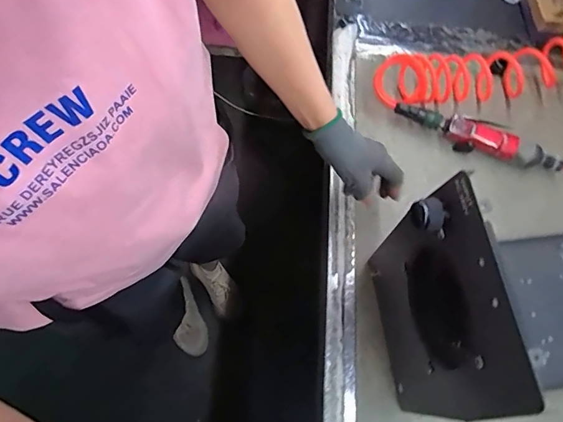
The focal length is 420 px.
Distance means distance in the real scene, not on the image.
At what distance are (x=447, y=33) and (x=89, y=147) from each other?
2.352 ft

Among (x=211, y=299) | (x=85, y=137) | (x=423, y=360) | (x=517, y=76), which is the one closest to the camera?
(x=85, y=137)

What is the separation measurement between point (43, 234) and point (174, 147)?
0.106 metres

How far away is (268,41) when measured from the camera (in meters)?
0.437

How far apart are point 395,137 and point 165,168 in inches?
17.74

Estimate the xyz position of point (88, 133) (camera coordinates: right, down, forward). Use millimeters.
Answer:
(-107, -43, 235)

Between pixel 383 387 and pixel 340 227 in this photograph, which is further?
pixel 340 227

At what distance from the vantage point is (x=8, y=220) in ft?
0.753

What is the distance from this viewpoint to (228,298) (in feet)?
4.285

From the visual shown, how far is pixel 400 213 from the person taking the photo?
62.9cm

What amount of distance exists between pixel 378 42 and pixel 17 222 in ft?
2.240

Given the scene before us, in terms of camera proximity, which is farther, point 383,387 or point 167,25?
point 383,387

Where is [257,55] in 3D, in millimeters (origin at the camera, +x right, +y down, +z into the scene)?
(-26, -167, 452)

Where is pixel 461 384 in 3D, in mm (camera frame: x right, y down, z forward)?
(153, 147, 360)

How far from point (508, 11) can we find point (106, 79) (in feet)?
2.717

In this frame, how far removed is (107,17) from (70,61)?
0.030 meters

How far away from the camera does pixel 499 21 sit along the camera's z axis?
0.787 metres

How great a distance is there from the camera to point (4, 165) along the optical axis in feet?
0.704

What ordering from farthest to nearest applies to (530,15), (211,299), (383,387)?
(211,299) > (530,15) > (383,387)

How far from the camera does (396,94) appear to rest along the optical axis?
0.712 meters

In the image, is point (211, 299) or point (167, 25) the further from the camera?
point (211, 299)

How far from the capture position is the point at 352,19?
29.80 inches

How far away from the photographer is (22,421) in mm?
385
